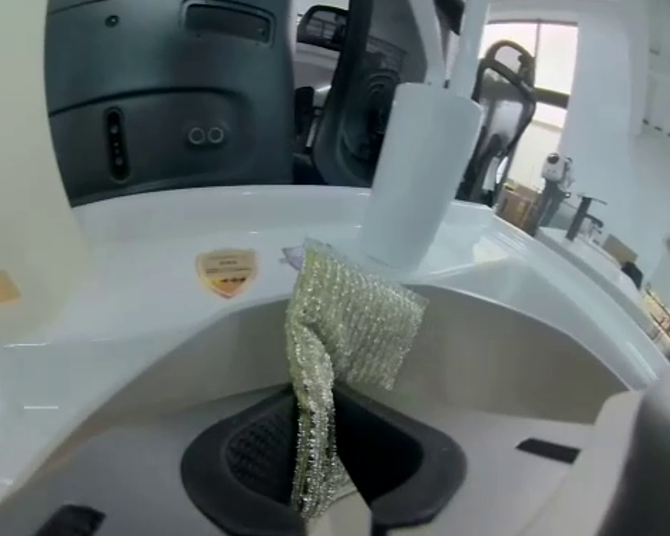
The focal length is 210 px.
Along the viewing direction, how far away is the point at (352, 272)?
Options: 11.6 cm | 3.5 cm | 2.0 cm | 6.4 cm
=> 11.6 cm
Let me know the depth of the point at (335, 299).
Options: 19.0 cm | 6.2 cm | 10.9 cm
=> 10.9 cm
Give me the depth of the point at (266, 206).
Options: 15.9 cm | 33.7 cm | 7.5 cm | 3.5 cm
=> 15.9 cm
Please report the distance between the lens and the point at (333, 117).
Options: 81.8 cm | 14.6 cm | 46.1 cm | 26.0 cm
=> 46.1 cm
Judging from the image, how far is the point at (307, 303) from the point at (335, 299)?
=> 1.5 cm
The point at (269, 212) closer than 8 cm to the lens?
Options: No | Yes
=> No
